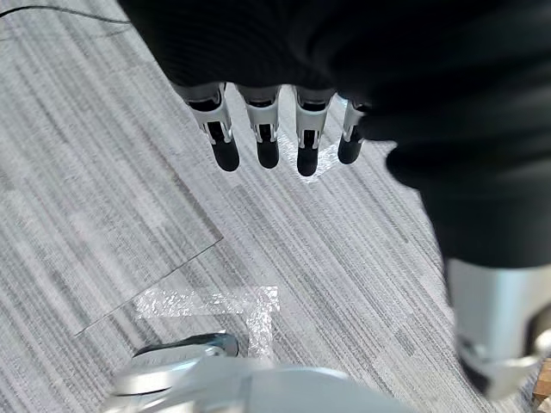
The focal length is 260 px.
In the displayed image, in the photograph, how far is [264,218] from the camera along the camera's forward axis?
61.2cm

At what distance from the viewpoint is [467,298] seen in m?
0.084

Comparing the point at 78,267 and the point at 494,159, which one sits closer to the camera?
the point at 494,159

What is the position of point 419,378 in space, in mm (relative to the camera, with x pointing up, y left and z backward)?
(-371, -310, -591)

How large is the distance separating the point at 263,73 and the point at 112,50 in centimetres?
77.8

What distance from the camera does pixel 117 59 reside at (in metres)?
0.634

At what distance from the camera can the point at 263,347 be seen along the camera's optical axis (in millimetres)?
557

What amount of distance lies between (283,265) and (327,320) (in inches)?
6.21

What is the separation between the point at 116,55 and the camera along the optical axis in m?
0.636

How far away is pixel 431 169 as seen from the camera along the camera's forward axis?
0.071 m

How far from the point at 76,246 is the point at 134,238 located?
12.4 centimetres

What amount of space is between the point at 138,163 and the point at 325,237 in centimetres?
46.5

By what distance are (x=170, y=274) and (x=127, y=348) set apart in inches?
6.44

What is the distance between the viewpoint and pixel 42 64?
1.993 ft

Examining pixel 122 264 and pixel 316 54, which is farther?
pixel 122 264

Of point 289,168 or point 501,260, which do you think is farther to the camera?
point 289,168

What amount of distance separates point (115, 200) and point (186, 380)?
463 millimetres

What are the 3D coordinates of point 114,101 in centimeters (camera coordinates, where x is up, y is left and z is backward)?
(26.7, 39.7, -61.5)

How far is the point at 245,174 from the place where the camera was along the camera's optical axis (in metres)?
0.625

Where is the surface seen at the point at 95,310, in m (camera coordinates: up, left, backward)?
(-0.199, 0.389, -0.541)

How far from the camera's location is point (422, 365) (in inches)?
23.51
